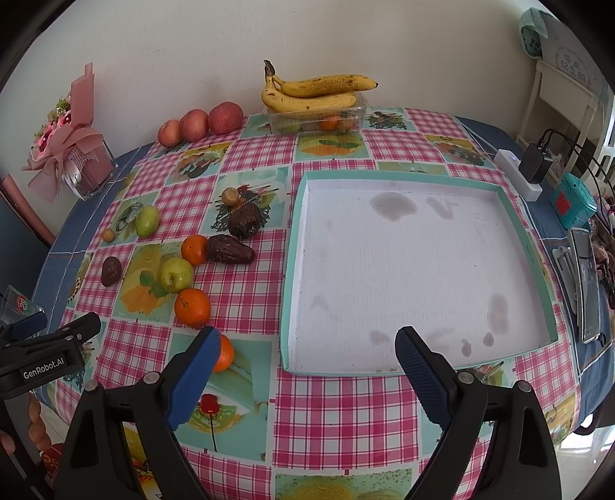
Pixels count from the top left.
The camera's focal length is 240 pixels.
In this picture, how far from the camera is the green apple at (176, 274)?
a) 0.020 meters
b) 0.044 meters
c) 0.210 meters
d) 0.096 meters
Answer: c
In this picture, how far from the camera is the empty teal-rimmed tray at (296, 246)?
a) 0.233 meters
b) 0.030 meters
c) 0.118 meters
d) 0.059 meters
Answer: a
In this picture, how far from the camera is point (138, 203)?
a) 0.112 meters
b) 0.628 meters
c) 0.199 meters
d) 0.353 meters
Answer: d
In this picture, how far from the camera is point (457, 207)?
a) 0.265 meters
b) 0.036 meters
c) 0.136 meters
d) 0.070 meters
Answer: a
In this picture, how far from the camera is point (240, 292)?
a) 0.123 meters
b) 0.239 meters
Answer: b
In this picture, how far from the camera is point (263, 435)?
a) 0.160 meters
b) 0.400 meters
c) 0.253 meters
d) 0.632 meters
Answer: a
